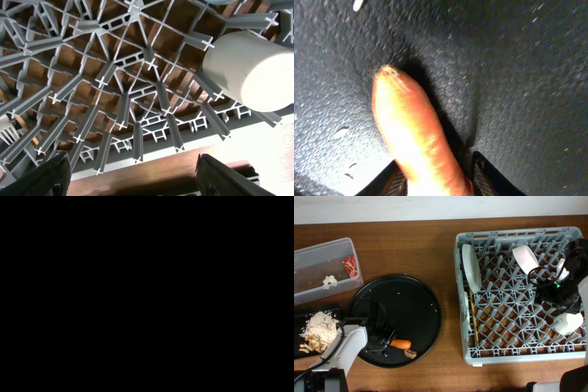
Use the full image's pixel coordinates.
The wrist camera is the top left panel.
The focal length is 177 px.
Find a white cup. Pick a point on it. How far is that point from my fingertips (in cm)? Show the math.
Where the fingertips would meet: at (133, 162), depth ≈ 9.5 cm
White cup: at (253, 71), depth ≈ 15.1 cm
Forward = object depth − fingertip depth = 15.1 − 9.5 = 5.6 cm
Right of the fingertips ≈ 10.3 cm
Down from the fingertips ≈ -5.8 cm
Distance = √(forward² + right² + down²) = √(5.6² + 10.3² + (-5.8)²) = 13.1 cm
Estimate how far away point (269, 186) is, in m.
0.35
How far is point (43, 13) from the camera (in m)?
0.22
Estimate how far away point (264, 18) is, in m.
0.17
